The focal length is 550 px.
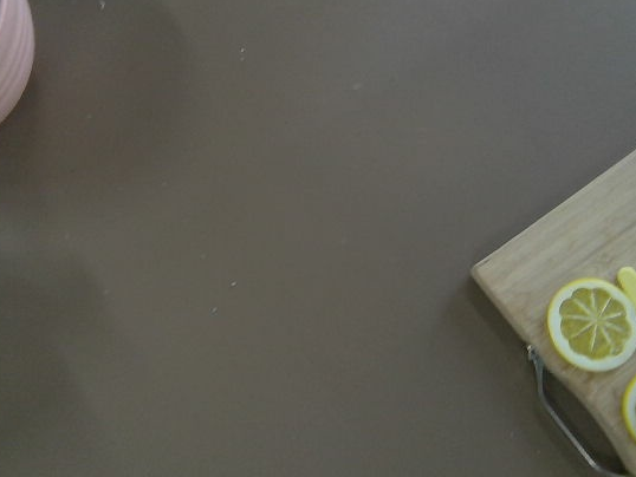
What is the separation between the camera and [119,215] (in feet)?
1.306

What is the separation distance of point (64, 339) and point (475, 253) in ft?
0.952

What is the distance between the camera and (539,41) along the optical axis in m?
0.410

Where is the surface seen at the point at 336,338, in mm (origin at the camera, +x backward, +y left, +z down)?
(-374, -12, 68)

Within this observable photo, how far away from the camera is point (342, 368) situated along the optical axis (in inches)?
14.56

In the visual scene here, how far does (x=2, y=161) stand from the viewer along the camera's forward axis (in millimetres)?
411

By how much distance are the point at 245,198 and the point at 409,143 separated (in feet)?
0.413

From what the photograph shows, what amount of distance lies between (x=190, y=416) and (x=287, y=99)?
0.768 feet

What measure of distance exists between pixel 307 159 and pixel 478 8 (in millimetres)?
178

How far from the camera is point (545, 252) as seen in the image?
36.3 centimetres

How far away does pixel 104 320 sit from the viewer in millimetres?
384

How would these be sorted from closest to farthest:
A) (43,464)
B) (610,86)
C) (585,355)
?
(585,355) < (43,464) < (610,86)

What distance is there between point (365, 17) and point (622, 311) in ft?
0.910

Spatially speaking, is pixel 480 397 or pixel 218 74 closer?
pixel 480 397

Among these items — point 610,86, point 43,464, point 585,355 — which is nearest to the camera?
point 585,355

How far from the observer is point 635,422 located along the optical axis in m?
0.333

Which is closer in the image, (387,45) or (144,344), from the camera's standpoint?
(144,344)

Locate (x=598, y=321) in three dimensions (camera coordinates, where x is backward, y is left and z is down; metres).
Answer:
(-0.348, -0.178, 0.053)

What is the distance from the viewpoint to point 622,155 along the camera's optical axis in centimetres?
38.9

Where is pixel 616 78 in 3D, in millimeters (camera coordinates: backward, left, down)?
(-401, -221, -118)

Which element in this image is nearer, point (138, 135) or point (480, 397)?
point (480, 397)

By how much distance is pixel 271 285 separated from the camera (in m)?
0.383

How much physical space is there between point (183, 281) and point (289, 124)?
0.137 m
